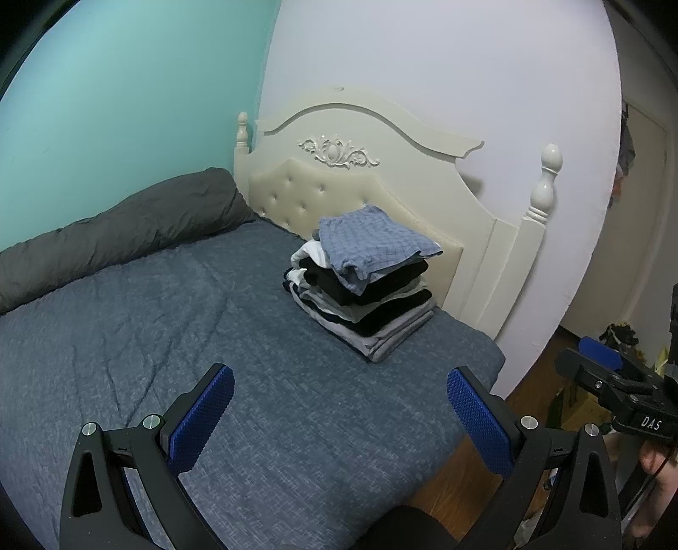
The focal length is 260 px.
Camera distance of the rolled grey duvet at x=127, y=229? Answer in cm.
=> approx. 76.1 cm
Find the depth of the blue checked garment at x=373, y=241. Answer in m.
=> approx. 0.472 m
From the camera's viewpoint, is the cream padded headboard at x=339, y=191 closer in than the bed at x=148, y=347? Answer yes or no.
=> no
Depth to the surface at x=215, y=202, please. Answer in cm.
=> approx. 98.4 cm
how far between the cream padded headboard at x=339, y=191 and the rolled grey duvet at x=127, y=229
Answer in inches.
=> approx. 33.4 in
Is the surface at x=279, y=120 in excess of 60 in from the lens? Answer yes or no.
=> no
